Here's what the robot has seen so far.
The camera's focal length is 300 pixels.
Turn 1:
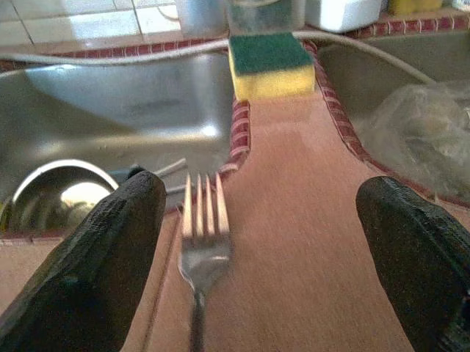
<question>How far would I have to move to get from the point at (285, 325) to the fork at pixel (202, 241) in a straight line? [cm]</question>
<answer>5.2cm</answer>
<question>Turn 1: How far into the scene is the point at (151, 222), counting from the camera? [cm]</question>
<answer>8.7cm</answer>
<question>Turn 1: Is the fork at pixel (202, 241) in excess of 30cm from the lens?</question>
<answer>no</answer>
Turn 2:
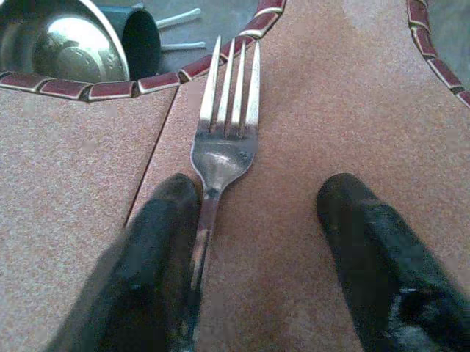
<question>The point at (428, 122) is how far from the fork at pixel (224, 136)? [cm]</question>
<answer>8.3cm</answer>
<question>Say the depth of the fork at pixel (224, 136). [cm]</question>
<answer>11.2cm</answer>
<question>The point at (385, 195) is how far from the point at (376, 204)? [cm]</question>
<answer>3.1cm</answer>
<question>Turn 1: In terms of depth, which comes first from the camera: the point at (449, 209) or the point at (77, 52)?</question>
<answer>the point at (449, 209)</answer>
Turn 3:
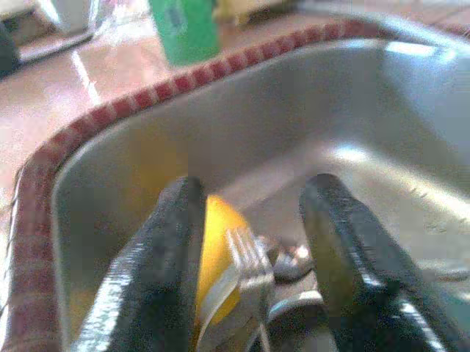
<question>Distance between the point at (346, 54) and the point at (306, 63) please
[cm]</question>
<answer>3.8cm</answer>
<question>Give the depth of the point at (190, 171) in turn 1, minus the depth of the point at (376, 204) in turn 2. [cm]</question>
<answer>35.5cm</answer>
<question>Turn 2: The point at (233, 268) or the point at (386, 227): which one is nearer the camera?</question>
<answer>the point at (386, 227)</answer>
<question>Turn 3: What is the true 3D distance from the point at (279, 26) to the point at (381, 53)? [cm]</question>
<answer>10.7cm</answer>
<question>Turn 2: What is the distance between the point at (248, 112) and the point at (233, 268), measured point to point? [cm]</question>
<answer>5.9cm</answer>
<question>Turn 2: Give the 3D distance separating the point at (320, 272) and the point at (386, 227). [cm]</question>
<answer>3.3cm</answer>
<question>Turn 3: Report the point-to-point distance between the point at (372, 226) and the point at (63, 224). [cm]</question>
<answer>17.8cm</answer>
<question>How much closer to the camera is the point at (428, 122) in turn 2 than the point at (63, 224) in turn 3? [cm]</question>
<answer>6.2cm</answer>
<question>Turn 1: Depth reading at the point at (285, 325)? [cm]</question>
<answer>11.0cm</answer>
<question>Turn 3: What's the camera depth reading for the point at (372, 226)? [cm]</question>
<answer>6.9cm</answer>
